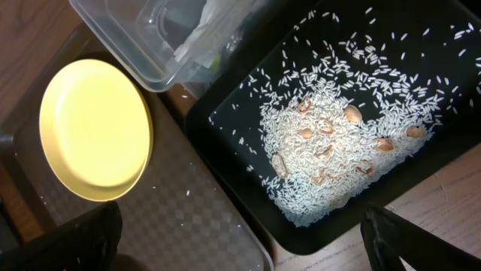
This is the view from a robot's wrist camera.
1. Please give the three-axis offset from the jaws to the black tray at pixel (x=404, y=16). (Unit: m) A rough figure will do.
right: 0.15, up: 0.08, forward: 0.17
